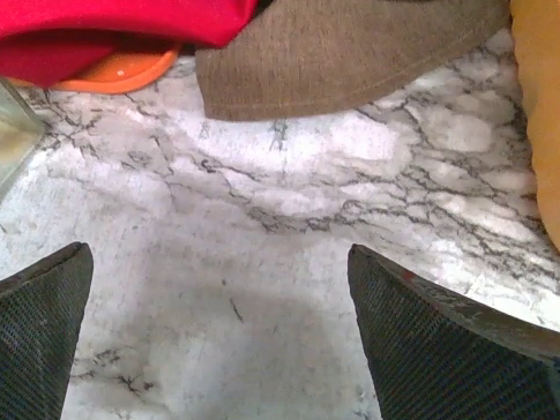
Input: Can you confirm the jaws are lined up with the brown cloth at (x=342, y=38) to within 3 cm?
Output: no
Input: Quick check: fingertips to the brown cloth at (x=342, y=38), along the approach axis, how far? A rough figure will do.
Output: 12 cm
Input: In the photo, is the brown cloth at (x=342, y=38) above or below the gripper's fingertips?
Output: above
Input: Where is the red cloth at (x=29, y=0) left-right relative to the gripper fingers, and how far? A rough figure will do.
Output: 6 cm to the left
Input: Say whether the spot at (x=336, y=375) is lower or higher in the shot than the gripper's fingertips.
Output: lower
